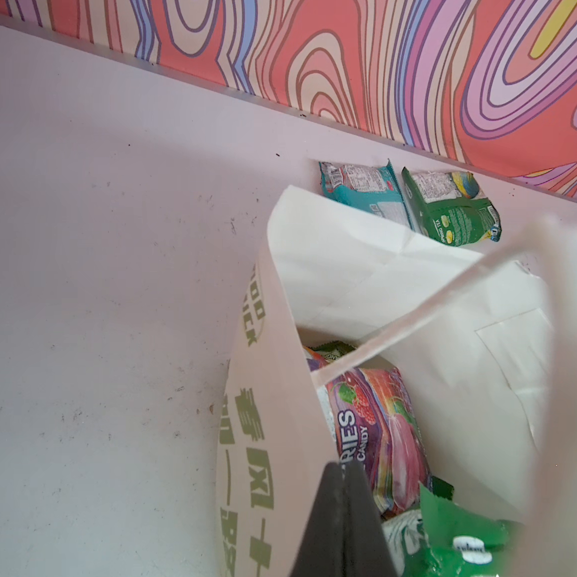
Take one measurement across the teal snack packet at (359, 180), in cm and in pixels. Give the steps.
Physical size ≈ 13.0 cm
Edges: (319, 165), (402, 196)
Size in pixels = √((402 - 319)² + (196 - 165)²) = 89 px
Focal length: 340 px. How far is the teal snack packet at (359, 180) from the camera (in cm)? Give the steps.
Depth = focal length · physical size / size in pixels = 340 · 13.0 / 89 = 49.7 cm
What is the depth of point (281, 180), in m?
0.466
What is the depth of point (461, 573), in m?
0.169
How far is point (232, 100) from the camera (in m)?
0.488
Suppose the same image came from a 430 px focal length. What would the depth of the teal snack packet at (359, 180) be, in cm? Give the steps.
Depth = focal length · physical size / size in pixels = 430 · 13.0 / 89 = 62.8 cm
